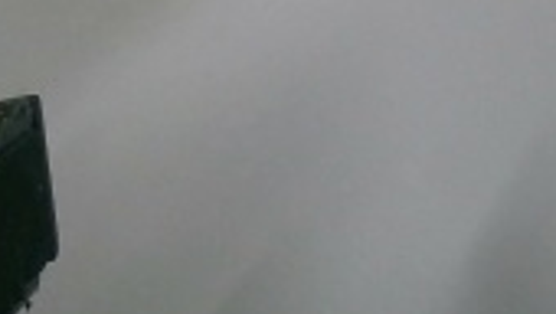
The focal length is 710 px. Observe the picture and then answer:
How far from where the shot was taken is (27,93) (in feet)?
0.529

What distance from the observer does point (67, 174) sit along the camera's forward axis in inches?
5.97

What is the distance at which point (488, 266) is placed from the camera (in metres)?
0.144

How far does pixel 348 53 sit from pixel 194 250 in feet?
0.196

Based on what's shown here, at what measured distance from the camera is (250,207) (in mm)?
149

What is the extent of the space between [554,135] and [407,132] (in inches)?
1.36

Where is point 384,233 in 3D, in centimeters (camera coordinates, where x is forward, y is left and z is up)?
(14.7, -2.2, -1.5)

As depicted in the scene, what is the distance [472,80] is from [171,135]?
2.82 inches

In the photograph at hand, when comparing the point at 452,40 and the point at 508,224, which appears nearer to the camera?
the point at 508,224

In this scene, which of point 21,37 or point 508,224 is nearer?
point 508,224

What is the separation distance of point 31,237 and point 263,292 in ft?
0.216

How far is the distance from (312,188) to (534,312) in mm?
51

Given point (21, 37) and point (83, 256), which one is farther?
point (21, 37)

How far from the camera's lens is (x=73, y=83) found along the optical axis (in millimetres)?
163

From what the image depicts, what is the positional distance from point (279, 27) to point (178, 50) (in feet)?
0.083

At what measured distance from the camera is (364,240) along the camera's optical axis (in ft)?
0.478

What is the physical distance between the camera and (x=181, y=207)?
0.149 m

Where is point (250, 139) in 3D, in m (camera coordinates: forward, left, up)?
(0.157, 0.006, 0.004)

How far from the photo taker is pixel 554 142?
159 mm

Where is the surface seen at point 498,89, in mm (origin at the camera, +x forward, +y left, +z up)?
(166, -53, 16)

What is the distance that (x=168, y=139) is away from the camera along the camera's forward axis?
0.513 ft
